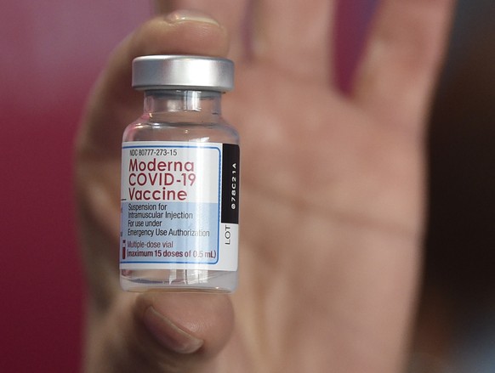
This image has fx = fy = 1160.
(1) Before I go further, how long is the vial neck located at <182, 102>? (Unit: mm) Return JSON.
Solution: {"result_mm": 16}
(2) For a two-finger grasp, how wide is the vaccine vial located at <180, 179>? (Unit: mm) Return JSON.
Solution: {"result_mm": 23}
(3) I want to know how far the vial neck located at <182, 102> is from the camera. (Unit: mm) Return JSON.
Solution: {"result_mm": 242}
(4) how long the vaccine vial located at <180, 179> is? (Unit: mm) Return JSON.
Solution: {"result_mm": 47}
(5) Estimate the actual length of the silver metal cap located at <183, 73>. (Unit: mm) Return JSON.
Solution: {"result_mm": 20}
